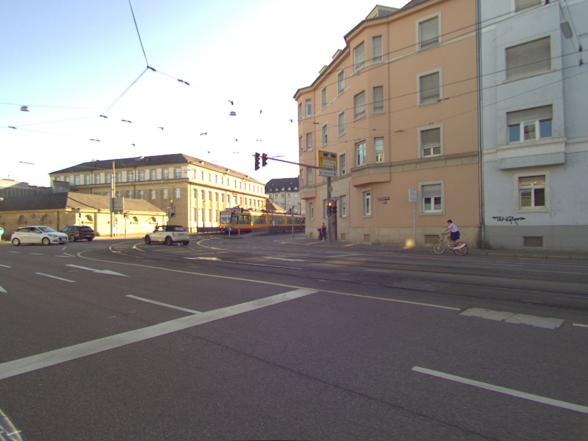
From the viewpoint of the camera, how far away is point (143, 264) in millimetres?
13339

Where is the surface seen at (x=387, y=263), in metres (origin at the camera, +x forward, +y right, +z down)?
(14.26, 3.56, 1.61)

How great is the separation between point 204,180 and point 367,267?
66.6m

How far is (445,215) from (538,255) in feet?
17.1

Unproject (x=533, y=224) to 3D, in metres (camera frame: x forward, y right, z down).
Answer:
(19.91, 12.52, 0.22)

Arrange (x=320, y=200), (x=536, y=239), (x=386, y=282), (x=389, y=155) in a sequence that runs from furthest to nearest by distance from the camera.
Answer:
(x=320, y=200) > (x=389, y=155) > (x=536, y=239) > (x=386, y=282)

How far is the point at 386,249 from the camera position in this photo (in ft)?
78.1

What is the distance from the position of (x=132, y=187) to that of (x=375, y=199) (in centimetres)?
6086

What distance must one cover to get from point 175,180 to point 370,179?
53595 millimetres

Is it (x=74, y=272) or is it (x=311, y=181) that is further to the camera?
(x=311, y=181)

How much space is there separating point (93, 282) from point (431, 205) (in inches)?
926

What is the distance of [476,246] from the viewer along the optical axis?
21.5 meters

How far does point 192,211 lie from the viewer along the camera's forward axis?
231ft

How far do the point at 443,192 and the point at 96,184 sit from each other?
7387cm

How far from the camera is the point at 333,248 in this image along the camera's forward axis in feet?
83.3

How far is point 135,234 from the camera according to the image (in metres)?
55.6

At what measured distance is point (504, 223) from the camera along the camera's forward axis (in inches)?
815

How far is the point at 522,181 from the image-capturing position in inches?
802

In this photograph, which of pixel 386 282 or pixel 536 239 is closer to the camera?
pixel 386 282

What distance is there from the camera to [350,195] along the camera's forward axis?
29247 mm

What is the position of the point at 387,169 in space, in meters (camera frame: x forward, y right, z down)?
(24.75, 6.18, -3.26)

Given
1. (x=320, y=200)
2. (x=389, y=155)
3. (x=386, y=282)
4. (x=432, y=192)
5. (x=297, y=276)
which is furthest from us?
(x=320, y=200)

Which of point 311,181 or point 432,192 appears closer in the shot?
point 432,192
